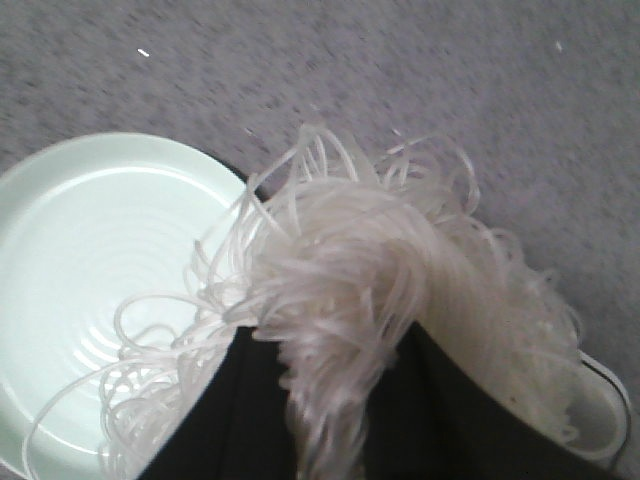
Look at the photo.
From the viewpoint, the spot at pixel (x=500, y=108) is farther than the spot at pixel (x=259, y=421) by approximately two hundred thirty-two millimetres.
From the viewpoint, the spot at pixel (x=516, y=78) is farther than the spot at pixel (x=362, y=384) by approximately two hundred twenty-two millimetres.
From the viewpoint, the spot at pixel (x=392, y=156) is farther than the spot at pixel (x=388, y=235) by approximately one hundred fifty-eight millimetres.
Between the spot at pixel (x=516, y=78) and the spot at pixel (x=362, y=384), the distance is two hundred eighty millimetres.
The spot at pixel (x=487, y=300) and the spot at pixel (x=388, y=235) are forty-one millimetres apart.
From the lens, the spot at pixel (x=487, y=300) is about one hundred fifty-six millimetres away.
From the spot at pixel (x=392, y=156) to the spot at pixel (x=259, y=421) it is two hundred forty-one millimetres.
